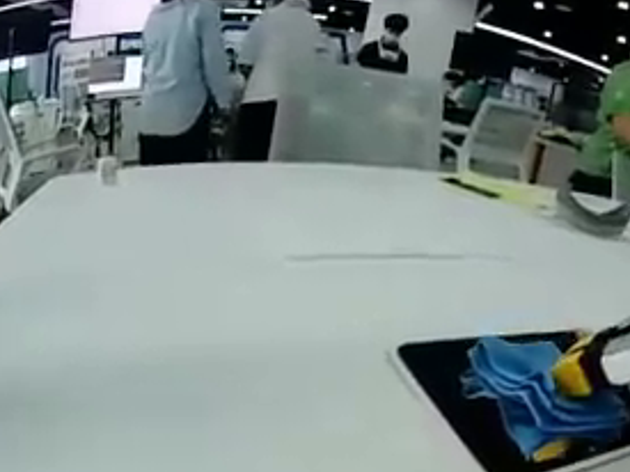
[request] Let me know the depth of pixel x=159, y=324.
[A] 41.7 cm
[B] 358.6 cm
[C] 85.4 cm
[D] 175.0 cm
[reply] A
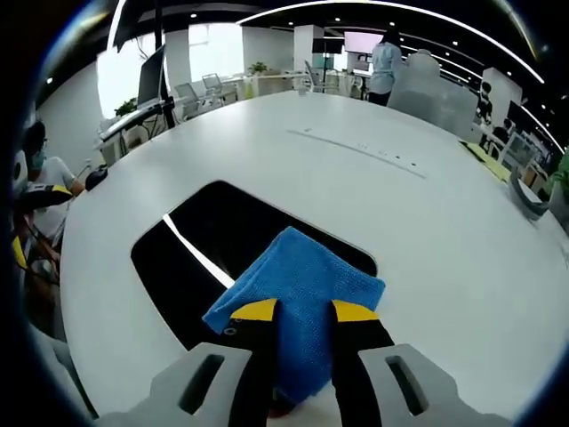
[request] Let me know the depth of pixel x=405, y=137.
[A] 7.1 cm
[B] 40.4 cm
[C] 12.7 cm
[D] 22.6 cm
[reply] B
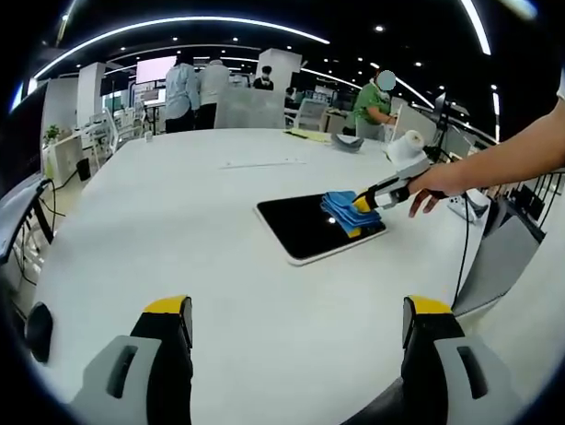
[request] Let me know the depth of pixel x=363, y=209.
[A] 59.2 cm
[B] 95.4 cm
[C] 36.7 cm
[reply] C
